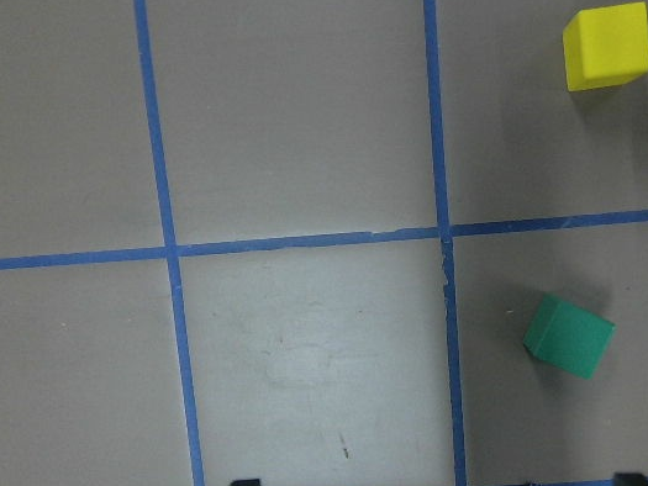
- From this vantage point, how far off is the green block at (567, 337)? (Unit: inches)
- 17.7 inches.
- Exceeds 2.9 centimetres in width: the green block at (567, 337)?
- Yes.
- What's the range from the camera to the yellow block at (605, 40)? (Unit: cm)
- 42.2 centimetres.
